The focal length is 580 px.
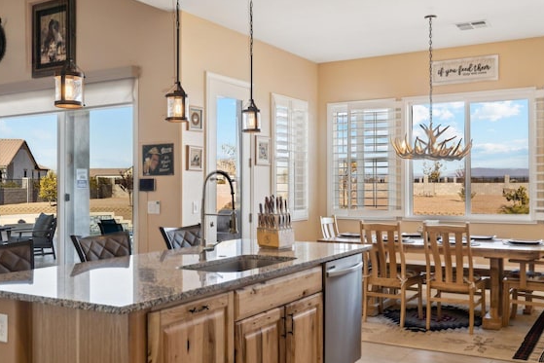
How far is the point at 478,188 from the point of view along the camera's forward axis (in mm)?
7438

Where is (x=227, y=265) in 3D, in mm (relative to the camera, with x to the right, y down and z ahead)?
(-280, 524, 3623)

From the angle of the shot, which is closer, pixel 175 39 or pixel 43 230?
pixel 175 39

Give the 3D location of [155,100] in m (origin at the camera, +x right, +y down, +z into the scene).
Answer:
(-1.16, -0.80, 5.77)

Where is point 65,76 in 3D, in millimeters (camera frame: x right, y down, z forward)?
(-995, -507, 2790)

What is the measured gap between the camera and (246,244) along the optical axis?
431 cm

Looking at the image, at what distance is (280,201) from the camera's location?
404cm

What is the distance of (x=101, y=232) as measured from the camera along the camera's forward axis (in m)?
6.34

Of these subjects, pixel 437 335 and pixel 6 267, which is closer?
pixel 6 267

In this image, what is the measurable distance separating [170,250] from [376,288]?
284 centimetres

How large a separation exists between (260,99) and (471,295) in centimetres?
328

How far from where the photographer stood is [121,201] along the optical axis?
20.2 feet

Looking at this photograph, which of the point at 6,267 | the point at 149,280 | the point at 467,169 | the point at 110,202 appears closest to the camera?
the point at 149,280

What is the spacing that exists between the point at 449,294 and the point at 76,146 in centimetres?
462

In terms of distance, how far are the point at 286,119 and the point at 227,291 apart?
492 cm

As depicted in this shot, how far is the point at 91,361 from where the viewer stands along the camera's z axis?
2.32 m

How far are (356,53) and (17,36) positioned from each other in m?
4.21

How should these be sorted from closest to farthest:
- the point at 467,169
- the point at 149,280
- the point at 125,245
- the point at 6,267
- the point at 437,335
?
the point at 149,280 < the point at 6,267 < the point at 125,245 < the point at 437,335 < the point at 467,169

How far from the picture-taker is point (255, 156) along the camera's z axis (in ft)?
22.5

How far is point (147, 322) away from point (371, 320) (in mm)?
3817

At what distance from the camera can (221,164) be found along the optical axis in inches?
247

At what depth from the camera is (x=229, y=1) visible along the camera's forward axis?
542cm

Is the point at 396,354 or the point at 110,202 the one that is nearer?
the point at 396,354
